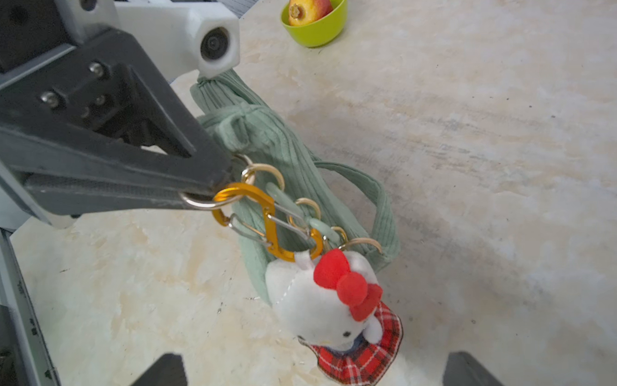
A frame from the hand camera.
**How much greater is the camera distance to pixel 568,327 than to pixel 238,137?
A. 0.301 metres
B. 0.143 metres
C. 0.636 metres
D. 0.068 metres**
D.

**What's nearer the camera in this picture, pixel 529,283 or pixel 612,56?
A. pixel 612,56
B. pixel 529,283**
B.

**What depth would a depth sensor at the camera report for pixel 293,306?
A. 0.136 metres
B. 0.191 metres
C. 0.097 metres
D. 0.069 metres**
A.

**Report the depth value at pixel 125,323.
A. 0.175 metres
B. 0.336 metres**
B.

